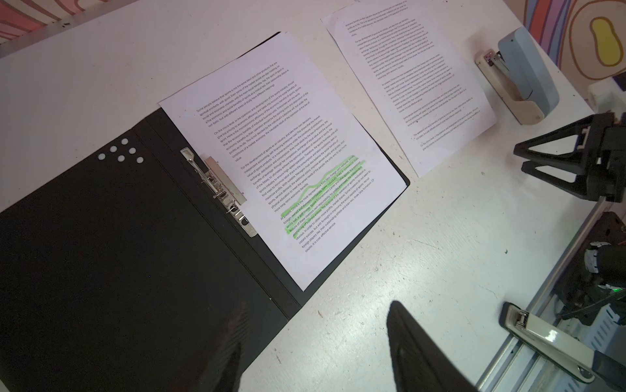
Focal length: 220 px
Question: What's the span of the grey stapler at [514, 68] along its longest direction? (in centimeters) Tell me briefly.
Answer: The real-world length of the grey stapler at [514, 68] comes to approximately 14.2 centimetres.

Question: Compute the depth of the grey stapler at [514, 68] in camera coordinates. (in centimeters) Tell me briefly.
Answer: The grey stapler at [514, 68] sits 37.4 centimetres from the camera.

